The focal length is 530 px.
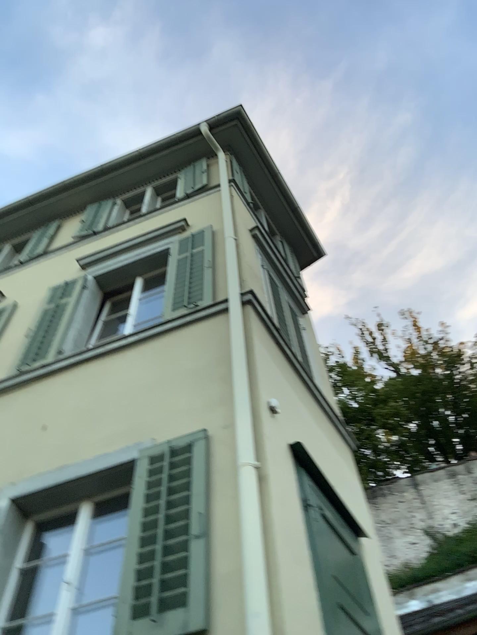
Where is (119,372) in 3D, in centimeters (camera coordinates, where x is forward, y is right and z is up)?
(428, -95, -49)

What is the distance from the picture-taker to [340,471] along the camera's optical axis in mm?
4637

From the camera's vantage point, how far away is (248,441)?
3.00 meters

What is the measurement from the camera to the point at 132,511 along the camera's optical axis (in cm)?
296

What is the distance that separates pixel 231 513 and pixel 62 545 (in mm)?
1667

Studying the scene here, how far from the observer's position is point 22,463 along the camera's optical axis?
3.81m

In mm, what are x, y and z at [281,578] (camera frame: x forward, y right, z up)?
(2357, 192, -1185)

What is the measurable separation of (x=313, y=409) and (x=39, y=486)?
2.28 metres

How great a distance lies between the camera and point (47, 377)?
4617mm

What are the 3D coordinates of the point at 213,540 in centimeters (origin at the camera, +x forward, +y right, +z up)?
(261, -12, -113)

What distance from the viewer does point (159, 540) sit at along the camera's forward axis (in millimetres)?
2693

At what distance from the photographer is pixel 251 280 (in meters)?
4.76

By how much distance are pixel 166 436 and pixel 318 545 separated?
114 centimetres

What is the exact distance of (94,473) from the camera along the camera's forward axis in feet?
11.3

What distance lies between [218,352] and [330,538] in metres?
1.49

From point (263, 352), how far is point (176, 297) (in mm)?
1264

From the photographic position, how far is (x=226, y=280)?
179 inches

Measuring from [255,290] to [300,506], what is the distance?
2.03 metres
